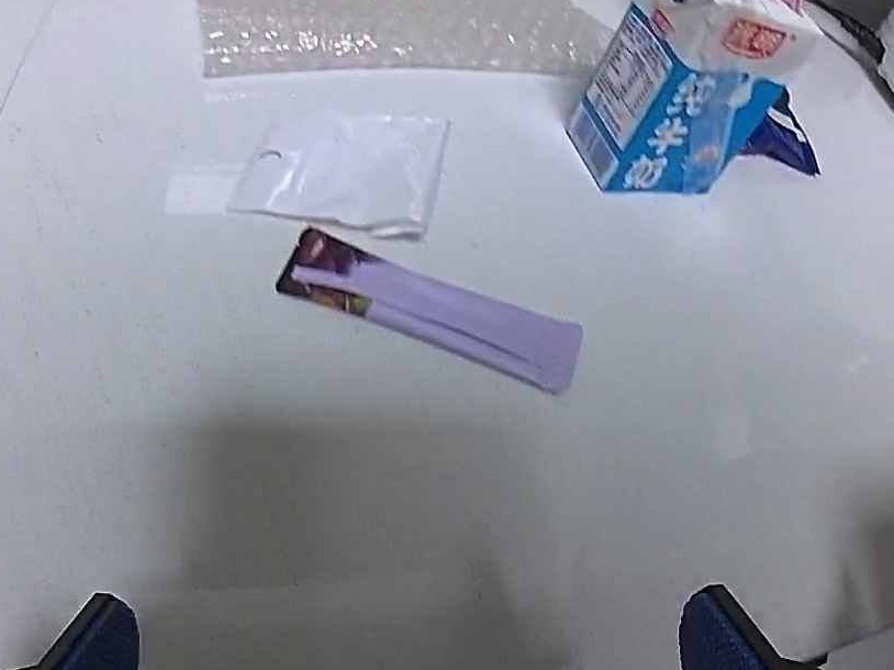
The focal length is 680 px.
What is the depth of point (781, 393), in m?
0.24
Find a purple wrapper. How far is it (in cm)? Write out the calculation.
Pixel: (429, 308)
Endpoints: (288, 258), (577, 364)
Size in the image = √((577 - 288)² + (364 - 258)²) = 308 px
True size ≈ 10.4 cm
Distance from the camera = focal length × true size / size in the image = 680 × 10.4 / 308 = 23.0 cm
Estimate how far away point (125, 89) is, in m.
0.25
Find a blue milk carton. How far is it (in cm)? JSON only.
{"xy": [688, 99], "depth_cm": 22.4}
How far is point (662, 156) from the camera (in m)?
0.26
